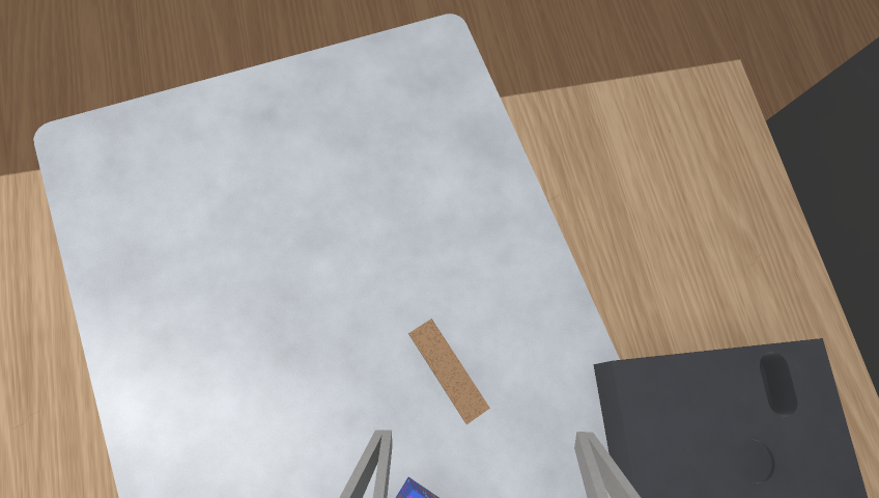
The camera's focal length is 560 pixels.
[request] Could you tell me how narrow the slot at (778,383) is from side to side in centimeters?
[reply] 2.2
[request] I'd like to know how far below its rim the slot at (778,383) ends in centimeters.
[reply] 2.7
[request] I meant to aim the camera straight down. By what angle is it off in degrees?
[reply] 17
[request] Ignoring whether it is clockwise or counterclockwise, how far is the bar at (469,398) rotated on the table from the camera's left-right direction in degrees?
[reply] 57
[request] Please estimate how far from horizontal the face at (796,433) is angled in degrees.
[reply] 0
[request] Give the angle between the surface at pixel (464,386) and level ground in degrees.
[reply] 0
